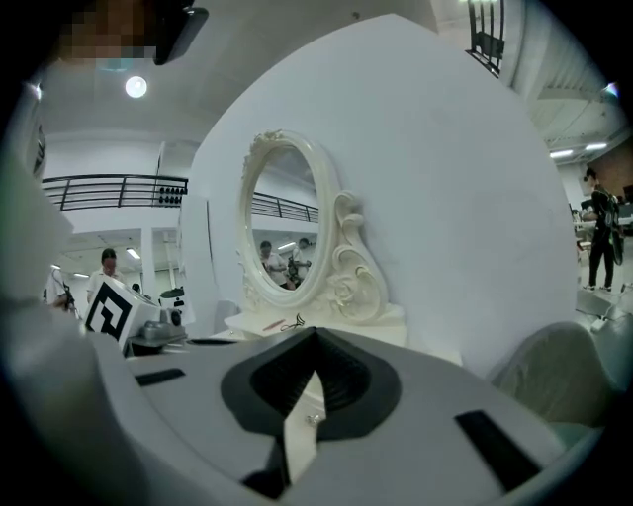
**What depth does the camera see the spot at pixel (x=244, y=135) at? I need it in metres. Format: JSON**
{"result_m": 0.771}

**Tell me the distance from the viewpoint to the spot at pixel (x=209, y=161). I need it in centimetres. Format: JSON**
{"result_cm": 135.9}

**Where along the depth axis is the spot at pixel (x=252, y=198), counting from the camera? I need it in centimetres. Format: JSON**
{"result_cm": 67.8}

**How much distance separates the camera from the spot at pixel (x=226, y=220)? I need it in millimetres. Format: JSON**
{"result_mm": 937}

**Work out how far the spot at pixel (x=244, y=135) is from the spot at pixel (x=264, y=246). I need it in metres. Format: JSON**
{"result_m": 0.788}

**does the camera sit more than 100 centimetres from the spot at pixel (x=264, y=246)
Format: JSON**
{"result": false}

